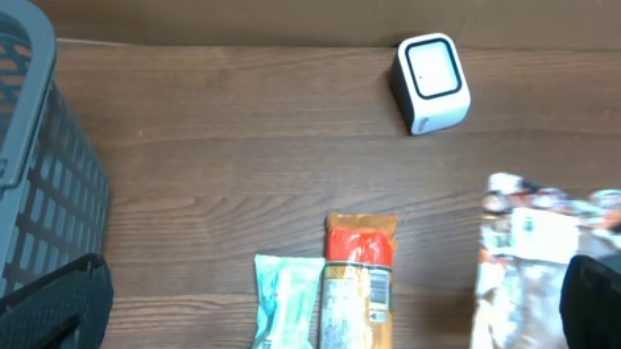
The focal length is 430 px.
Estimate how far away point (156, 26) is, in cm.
66.5
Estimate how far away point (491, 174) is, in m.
0.626
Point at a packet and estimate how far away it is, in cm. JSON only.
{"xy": [357, 311], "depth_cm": 49.9}
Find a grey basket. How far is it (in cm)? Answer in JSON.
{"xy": [8, 191], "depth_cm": 29.8}
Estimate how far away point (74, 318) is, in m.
0.080
